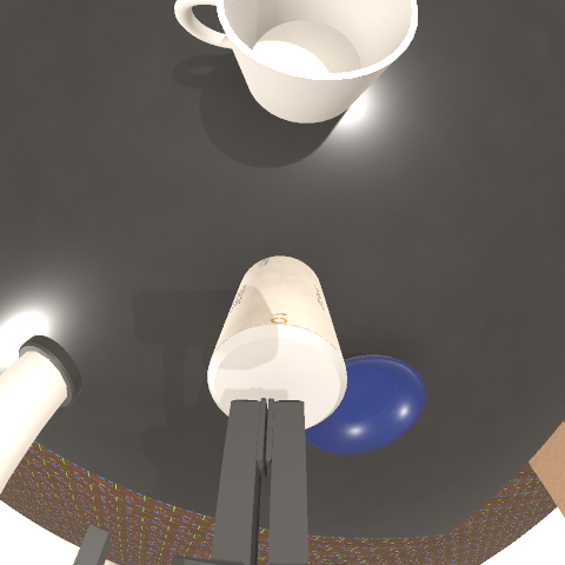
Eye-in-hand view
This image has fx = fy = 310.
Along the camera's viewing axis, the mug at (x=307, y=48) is 18.1 cm out.
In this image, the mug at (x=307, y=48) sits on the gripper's right.
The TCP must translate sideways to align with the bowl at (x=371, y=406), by 9.1 cm to the right.
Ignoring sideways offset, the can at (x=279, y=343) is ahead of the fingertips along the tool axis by 2.3 cm.
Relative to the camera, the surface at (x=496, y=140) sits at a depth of 20.5 cm.
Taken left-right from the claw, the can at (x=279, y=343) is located 0.4 cm to the right.
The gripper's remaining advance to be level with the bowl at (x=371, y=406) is 9.8 cm.
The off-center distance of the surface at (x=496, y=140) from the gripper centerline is 18.8 cm to the right.
